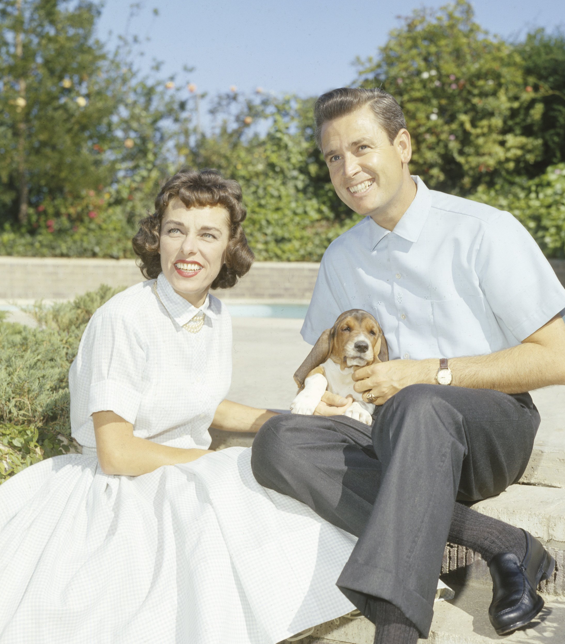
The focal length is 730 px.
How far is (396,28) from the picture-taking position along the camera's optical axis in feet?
41.7

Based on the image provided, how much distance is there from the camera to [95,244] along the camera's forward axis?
40.2 ft

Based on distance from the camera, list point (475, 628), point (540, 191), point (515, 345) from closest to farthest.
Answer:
point (475, 628), point (515, 345), point (540, 191)

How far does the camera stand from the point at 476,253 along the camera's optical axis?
8.71ft

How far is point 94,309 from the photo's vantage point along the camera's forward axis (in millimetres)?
4838

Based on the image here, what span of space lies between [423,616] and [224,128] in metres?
12.4

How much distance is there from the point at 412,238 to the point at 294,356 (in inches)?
105

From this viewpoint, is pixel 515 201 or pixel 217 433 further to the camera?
pixel 515 201

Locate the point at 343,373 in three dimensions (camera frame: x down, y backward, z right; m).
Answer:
(0.21, -2.94, 0.25)

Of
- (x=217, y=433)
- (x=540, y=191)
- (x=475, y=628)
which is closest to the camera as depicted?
(x=475, y=628)

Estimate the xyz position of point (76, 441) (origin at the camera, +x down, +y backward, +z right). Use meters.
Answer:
(0.52, -3.18, -0.90)

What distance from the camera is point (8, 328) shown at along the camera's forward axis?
4.70m

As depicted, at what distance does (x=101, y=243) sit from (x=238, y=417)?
388 inches

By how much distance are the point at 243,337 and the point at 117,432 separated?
3746 millimetres

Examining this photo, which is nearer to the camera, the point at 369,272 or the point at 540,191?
the point at 369,272

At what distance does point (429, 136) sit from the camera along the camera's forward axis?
1218 cm

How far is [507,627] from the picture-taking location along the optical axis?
2124 mm

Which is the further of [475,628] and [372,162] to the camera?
[372,162]

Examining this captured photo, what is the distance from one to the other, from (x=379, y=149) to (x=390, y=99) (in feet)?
0.74

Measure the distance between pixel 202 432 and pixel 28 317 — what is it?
4.25m

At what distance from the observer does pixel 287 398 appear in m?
4.05

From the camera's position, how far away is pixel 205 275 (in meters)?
2.73

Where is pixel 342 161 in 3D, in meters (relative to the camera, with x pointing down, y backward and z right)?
(-0.62, -2.79, 0.23)
